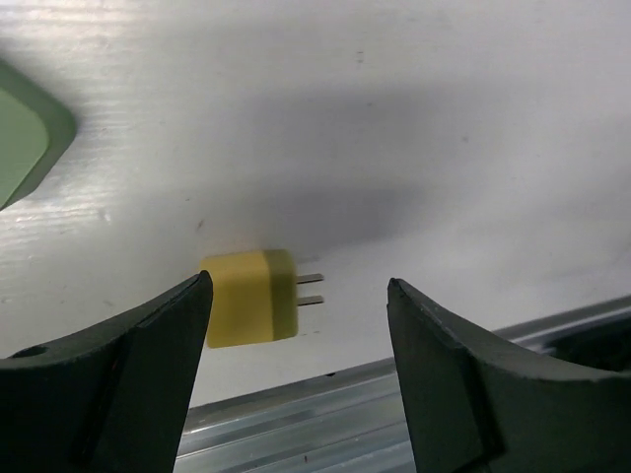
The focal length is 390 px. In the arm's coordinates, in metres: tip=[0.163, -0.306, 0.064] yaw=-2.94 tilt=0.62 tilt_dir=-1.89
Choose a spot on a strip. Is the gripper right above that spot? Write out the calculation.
Strip: pixel (25, 138)
Spot straight below the gripper: (268, 239)
Gap right in the image ≈ -0.087 m
Gap up in the image ≈ 0.054 m
Image right, in the arm's axes = (cos(yaw), sin(yaw)) = (cos(-2.94), sin(-2.94)) = (-0.980, -0.200)
Image up, in the arm's axes = (-sin(yaw), cos(yaw)) = (0.200, -0.980)
Move = gap right × image right + gap up × image up = -0.087 × (-0.980, -0.200) + 0.054 × (0.200, -0.980) = (0.096, -0.036) m
Goal = tip + move = (0.163, -0.306) + (0.096, -0.036) = (0.259, -0.342) m
Distance to move = √(0.096² + (-0.036)²) = 0.103 m
Lined up (within 0.02 m)? 0.103 ≥ 0.02, so no
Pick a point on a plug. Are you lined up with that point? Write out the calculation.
Plug: pixel (249, 297)
Spot straight below the gripper: (268, 239)
Gap right in the image ≈ -0.014 m
Gap up in the image ≈ -0.018 m
Image right, in the arm's axes = (cos(yaw), sin(yaw)) = (cos(-2.94), sin(-2.94)) = (-0.980, -0.200)
Image up, in the arm's axes = (-sin(yaw), cos(yaw)) = (0.200, -0.980)
Move = gap right × image right + gap up × image up = -0.014 × (-0.980, -0.200) + (-0.018) × (0.200, -0.980) = (0.010, 0.020) m
Goal = tip + move = (0.163, -0.306) + (0.010, 0.020) = (0.173, -0.286) m
Distance to move = √(0.010² + 0.020²) = 0.022 m
Lined up (within 0.02 m)? 0.022 ≥ 0.02, so no
